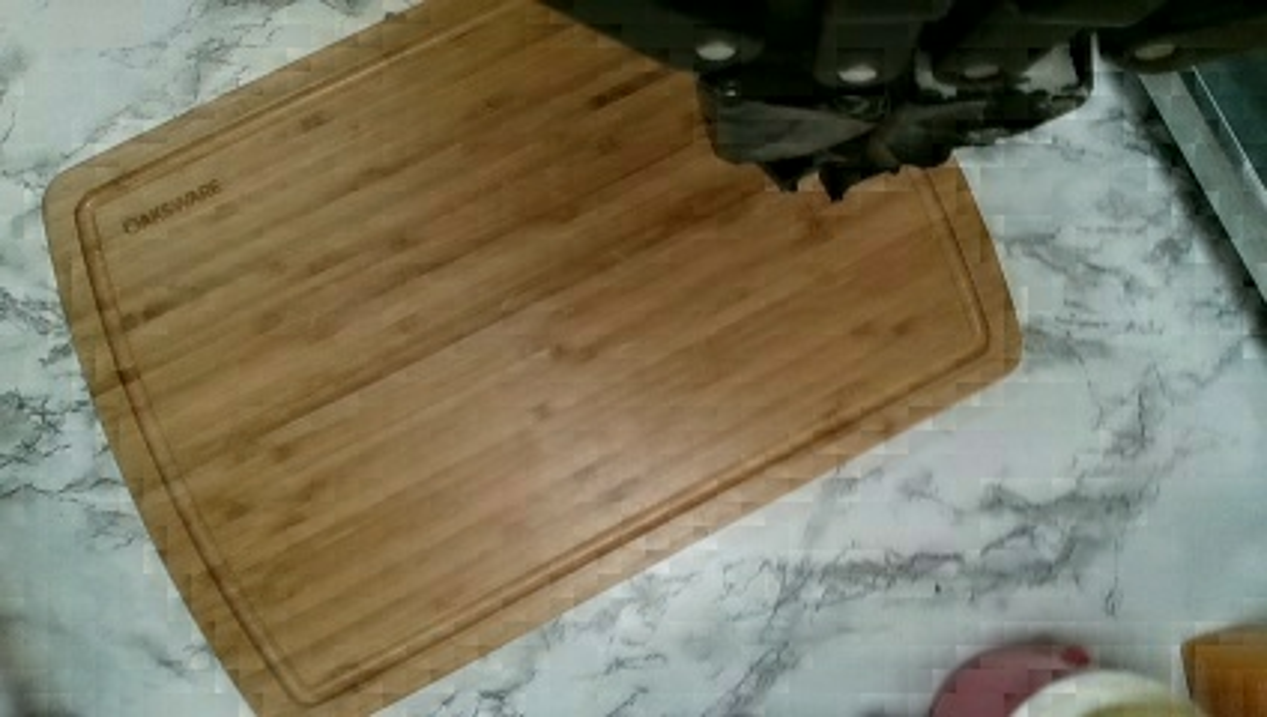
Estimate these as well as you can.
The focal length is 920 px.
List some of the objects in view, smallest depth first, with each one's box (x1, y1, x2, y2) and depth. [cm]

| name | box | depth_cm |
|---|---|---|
| red bowl | [929, 645, 1091, 717] | 42.3 |
| wooden cutting board | [45, 0, 1019, 714] | 44.1 |

